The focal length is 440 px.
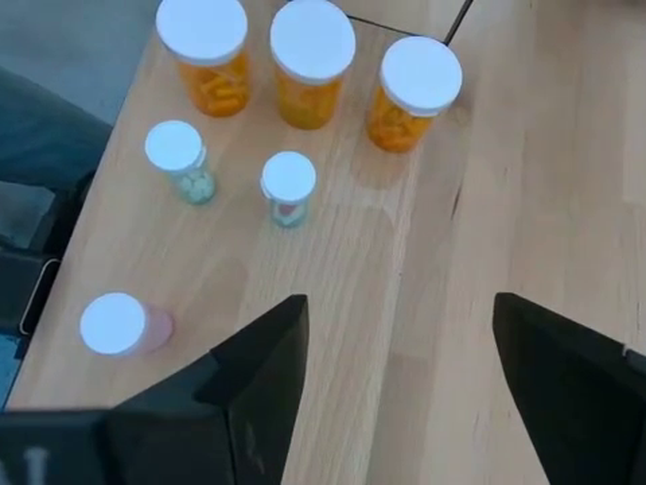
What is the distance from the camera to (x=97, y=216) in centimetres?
27.0

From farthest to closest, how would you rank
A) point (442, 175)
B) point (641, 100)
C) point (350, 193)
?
point (641, 100)
point (442, 175)
point (350, 193)

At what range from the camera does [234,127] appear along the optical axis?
0.29 meters

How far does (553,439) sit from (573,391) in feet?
0.04

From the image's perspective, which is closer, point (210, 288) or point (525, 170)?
point (210, 288)

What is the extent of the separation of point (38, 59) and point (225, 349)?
1.42m

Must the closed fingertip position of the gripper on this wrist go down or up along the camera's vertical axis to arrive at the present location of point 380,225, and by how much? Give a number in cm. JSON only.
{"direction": "up", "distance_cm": 2.9}

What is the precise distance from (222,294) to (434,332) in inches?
5.99

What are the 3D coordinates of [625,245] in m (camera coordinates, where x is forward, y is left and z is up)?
(0.339, -0.252, -0.003)

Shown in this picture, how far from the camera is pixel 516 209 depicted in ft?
1.11

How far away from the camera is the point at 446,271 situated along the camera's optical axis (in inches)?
12.77

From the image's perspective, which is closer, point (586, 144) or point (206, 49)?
point (206, 49)

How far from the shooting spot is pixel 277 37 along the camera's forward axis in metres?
0.23

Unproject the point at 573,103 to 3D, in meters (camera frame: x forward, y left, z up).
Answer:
(0.367, -0.224, 0.125)

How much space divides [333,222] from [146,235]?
0.11m

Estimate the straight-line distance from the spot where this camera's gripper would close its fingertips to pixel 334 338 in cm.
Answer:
16.2

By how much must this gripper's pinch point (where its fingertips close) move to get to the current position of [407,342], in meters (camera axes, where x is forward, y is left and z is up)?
(0.203, -0.040, -0.055)

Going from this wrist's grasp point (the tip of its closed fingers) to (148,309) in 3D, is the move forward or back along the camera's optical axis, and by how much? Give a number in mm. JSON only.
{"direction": "forward", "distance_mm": 113}

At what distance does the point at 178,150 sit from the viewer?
219mm

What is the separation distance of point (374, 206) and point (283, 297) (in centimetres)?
8.3

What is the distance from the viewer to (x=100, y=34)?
1.23 meters

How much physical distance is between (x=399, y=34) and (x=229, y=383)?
318 mm

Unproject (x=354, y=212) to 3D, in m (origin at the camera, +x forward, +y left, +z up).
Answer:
(0.283, -0.021, 0.020)

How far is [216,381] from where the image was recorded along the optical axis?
0.07m

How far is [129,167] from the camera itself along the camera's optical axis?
27.8cm

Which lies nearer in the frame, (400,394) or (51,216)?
(51,216)

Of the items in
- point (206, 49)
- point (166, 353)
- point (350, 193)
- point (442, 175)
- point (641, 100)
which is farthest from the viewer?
point (641, 100)
